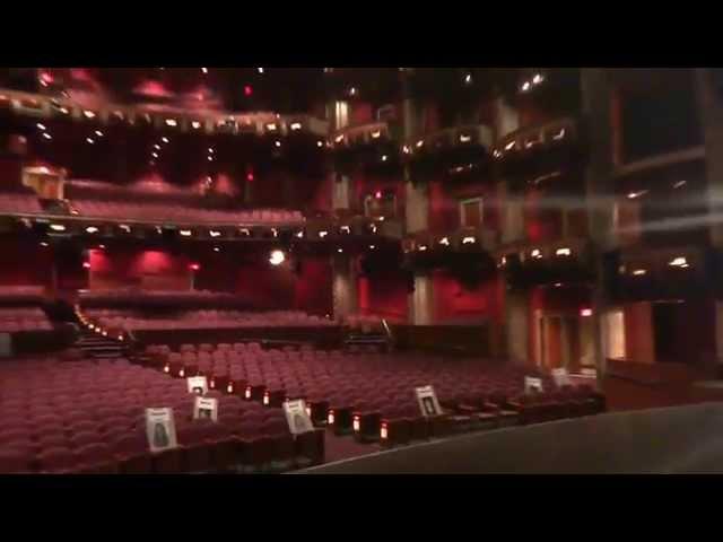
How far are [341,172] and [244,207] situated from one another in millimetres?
2570

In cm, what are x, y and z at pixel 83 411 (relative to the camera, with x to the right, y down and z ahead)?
(-222, 112, 516)

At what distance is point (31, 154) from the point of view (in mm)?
14820

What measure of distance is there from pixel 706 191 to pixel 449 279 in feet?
19.9

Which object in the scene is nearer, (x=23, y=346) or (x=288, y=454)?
(x=288, y=454)

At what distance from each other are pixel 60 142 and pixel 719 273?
13.8m

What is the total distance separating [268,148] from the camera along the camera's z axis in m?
16.0

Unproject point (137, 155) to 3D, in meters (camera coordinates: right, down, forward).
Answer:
(-5.57, -2.88, 16.11)

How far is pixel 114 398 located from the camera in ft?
19.3

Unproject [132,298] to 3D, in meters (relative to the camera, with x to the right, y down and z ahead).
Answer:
(-4.87, 0.59, 13.80)

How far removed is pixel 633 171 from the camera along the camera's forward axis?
9.55 m

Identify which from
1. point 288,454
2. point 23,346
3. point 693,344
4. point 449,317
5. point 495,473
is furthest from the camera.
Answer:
point 449,317

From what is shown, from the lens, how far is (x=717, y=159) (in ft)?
27.0

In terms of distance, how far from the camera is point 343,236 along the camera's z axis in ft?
45.9

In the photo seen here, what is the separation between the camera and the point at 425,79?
45.4ft

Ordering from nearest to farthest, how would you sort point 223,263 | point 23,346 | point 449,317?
point 23,346 → point 449,317 → point 223,263

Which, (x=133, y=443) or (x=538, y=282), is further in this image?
(x=538, y=282)

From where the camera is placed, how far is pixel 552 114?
11273 mm

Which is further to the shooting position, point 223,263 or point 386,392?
point 223,263

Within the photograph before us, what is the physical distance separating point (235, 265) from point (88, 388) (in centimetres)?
1018

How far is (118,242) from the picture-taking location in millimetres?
14695

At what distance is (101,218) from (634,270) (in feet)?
33.0

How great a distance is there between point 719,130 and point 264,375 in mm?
6473
